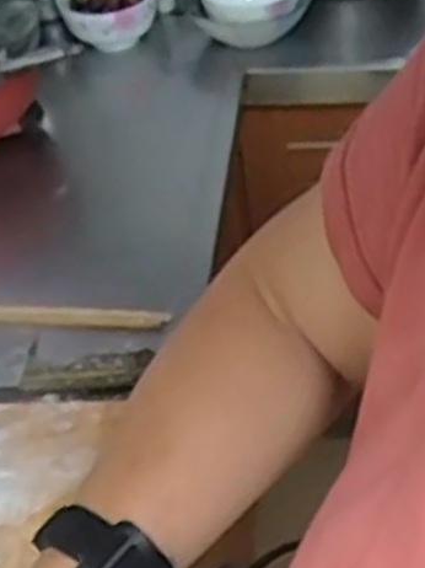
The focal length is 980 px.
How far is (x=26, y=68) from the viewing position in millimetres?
1020

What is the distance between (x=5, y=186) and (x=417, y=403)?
84.0 cm

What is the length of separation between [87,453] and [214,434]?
0.31 metres

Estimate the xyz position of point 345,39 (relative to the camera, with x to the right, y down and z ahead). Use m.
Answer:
(0.177, -0.324, 1.291)

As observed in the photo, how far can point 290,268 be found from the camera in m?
0.46

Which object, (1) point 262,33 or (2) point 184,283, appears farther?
(1) point 262,33

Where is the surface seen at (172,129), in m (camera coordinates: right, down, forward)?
(-0.046, -0.181, 1.163)

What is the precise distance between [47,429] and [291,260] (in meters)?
0.36

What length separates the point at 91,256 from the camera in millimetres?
1053

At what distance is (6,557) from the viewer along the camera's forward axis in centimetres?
67.7

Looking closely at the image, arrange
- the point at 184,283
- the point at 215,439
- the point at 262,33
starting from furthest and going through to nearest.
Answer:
the point at 262,33 > the point at 184,283 > the point at 215,439

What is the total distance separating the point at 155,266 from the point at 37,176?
0.16 m

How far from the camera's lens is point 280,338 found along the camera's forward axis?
448mm

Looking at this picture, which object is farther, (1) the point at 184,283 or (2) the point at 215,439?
(1) the point at 184,283

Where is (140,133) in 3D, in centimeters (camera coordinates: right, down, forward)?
(-8.4, -17.7, 116.5)

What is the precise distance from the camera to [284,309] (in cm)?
45.2

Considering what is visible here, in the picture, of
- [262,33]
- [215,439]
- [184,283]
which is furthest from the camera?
[262,33]

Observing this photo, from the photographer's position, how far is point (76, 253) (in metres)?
1.05

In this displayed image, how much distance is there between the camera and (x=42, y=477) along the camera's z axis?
0.72 meters

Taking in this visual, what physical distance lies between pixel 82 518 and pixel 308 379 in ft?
0.38

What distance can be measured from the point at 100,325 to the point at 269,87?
478 mm

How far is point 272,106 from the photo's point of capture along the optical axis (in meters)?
1.22
